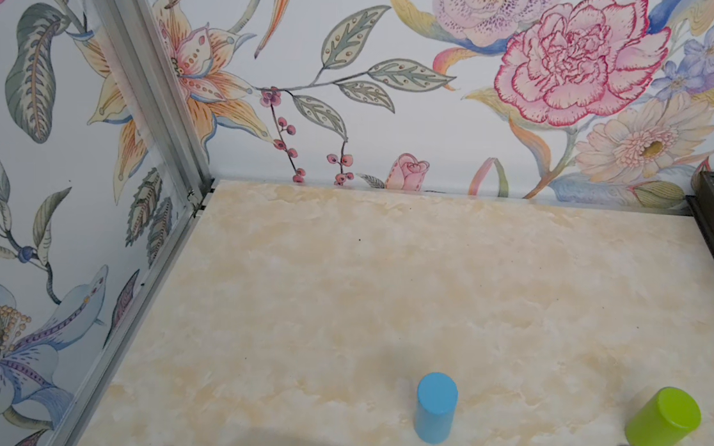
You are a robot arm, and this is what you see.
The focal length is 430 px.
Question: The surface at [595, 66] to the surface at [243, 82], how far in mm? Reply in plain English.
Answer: Somewhere around 375 millimeters.

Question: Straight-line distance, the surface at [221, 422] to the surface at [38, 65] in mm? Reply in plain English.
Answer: They're about 310 millimeters apart.

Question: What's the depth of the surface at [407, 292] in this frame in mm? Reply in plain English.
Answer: Roughly 433 millimeters from the viewpoint.

